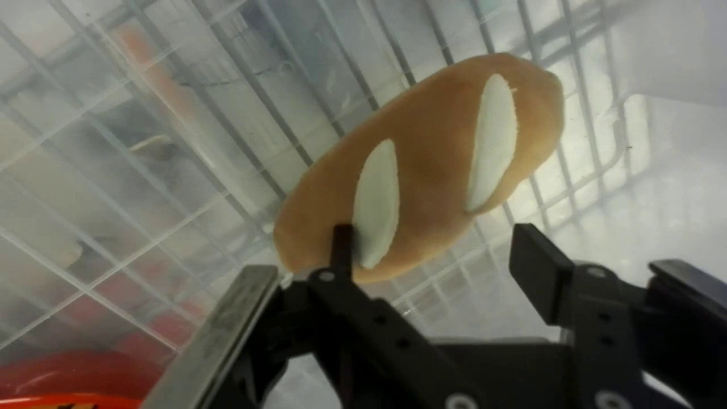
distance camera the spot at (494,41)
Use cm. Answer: 18.2 cm
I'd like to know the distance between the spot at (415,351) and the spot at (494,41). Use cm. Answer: 14.9 cm
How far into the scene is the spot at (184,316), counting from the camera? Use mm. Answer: 210 mm
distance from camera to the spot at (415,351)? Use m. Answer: 0.084 m
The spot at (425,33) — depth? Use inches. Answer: 6.8 in
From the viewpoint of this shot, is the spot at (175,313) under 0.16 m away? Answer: No
